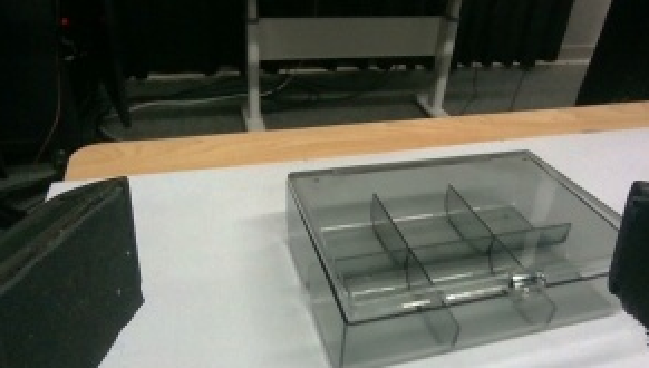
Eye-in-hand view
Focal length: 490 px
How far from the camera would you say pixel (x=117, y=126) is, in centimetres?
176.8 cm
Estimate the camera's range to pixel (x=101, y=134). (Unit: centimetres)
169.1 cm
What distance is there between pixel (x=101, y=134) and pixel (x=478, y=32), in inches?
71.9 in
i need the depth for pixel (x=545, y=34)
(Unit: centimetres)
255.7 cm
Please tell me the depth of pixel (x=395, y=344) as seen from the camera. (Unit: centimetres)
23.5 cm
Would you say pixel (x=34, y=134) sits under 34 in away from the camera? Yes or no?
No
